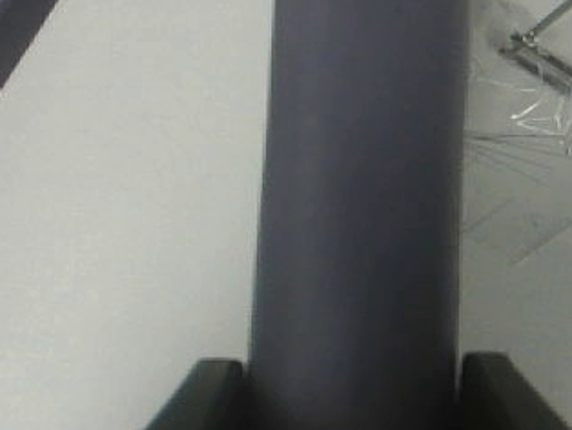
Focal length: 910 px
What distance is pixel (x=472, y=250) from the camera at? About 23.4 centimeters from the camera.
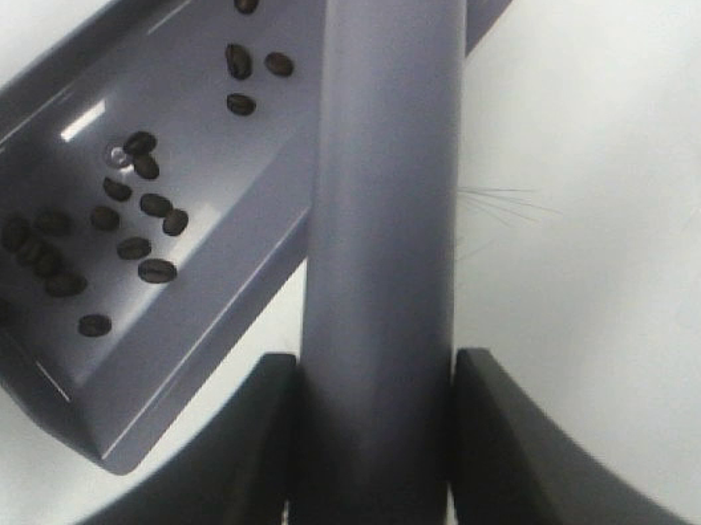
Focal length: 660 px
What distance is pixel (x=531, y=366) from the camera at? About 23.0 centimeters from the camera.
